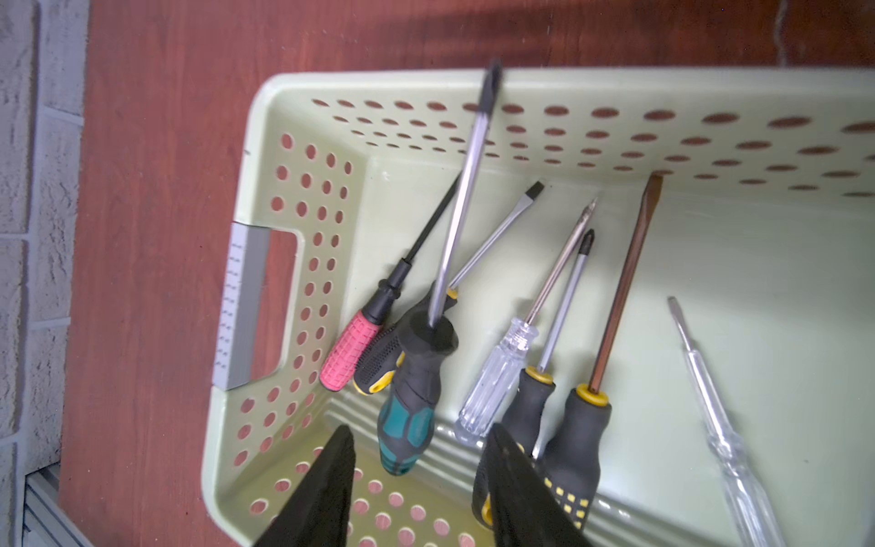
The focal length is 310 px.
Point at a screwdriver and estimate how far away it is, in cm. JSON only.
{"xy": [408, 405], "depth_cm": 16.3}
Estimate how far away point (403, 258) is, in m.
0.201
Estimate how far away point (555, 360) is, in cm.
16.7
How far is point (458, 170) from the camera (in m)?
0.186
